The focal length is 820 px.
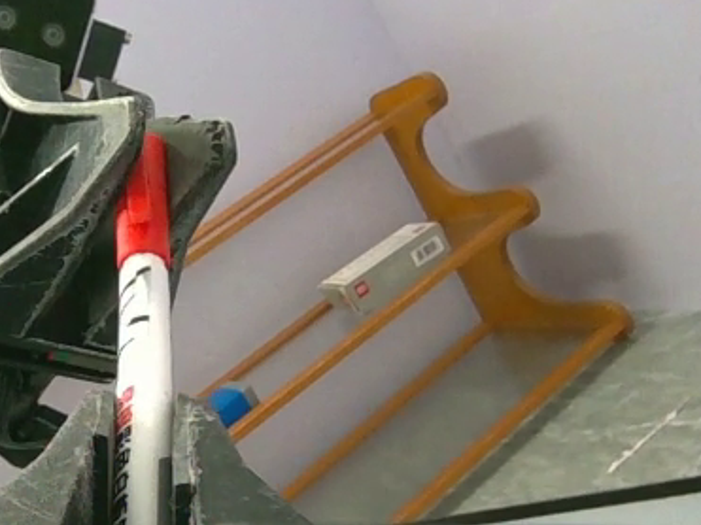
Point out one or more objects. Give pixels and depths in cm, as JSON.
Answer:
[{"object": "marker", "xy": [138, 274], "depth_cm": 16.0}]

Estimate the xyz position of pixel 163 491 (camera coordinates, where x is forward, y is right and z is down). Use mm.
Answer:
(115, -27, 33)

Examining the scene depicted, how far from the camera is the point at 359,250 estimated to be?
0.890 meters

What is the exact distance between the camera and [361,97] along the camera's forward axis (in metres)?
0.919

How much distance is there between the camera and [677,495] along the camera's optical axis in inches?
12.02

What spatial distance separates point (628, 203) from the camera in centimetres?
82.7

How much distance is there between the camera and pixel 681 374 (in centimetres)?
74.1

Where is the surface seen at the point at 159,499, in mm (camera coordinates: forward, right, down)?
(114, -27, 34)

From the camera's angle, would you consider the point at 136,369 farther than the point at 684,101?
No

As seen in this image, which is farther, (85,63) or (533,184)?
(533,184)

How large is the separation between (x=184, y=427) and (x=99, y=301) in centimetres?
8.7

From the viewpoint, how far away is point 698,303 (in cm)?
83.3

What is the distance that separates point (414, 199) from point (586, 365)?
0.250 m

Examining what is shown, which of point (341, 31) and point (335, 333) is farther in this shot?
point (341, 31)

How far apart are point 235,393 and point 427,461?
20.5 centimetres

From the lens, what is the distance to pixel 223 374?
80.7 centimetres

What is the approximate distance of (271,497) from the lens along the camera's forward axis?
9.6 cm

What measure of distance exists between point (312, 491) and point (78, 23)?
629mm
